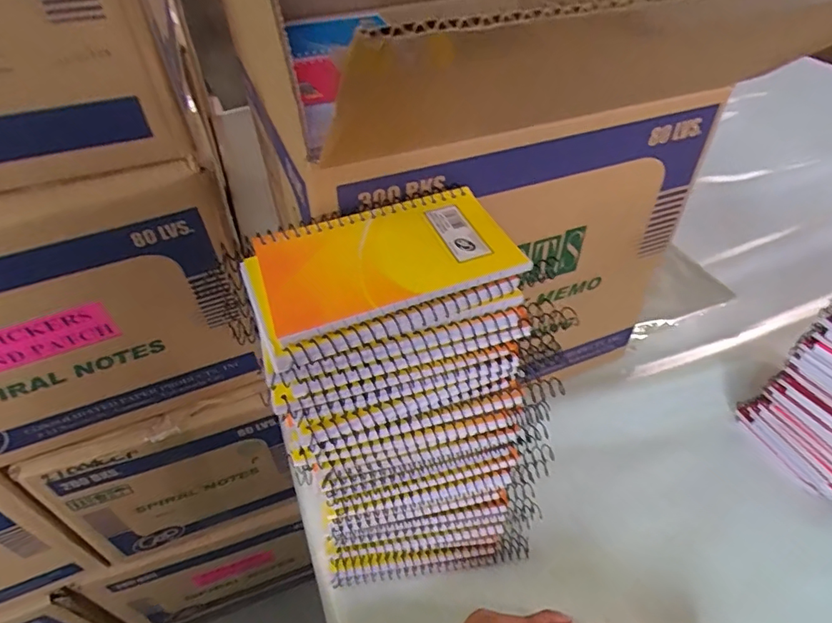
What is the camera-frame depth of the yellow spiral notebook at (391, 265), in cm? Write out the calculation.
Edges: (267, 328), (526, 255)
Physical size across the line of sight: about 14.3 cm
Size in pixels = sqrt((526 - 267)^2 + (328 - 255)^2) = 269 px
Focal length: about 520 px
Depth = focal length * physical size / size in pixels = 520 * 14.3 / 269 = 27.6 cm
